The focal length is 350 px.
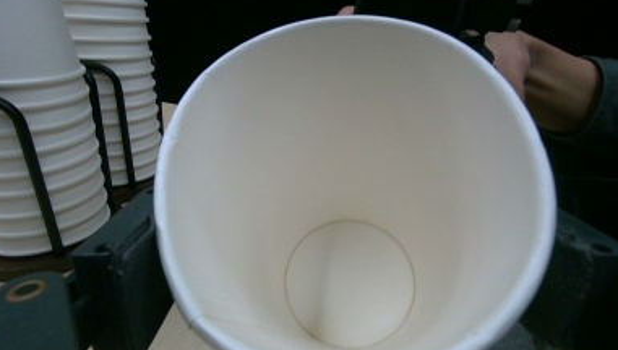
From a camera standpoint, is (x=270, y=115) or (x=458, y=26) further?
(x=458, y=26)

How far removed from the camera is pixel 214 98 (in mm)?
81

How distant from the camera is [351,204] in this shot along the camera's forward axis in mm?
132

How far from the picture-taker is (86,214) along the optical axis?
0.257 meters

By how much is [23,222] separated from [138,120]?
0.423 feet

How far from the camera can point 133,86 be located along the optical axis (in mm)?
309

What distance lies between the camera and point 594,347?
0.216 feet

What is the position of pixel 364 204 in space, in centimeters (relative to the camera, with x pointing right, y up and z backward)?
(2.0, -1.1, -13.0)

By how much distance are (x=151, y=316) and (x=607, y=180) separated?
373mm

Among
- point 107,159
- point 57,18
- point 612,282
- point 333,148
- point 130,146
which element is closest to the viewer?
point 612,282

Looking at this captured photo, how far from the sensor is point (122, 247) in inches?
2.49

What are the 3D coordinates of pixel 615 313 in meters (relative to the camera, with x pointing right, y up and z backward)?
(0.053, -0.024, -0.062)

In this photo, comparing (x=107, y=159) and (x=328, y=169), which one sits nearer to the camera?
(x=328, y=169)

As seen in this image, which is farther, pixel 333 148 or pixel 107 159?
pixel 107 159

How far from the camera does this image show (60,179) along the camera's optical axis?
9.17 inches

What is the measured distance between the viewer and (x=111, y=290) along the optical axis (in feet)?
0.205

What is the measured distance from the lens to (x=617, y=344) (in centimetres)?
6.2

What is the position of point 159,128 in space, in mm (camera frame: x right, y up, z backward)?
(-159, 49, -371)

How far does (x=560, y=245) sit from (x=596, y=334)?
1.8 cm

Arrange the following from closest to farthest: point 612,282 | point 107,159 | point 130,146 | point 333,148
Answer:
point 612,282
point 333,148
point 107,159
point 130,146

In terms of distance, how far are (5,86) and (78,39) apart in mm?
88

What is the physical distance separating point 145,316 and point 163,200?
0.024m

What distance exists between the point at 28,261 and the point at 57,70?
133 millimetres
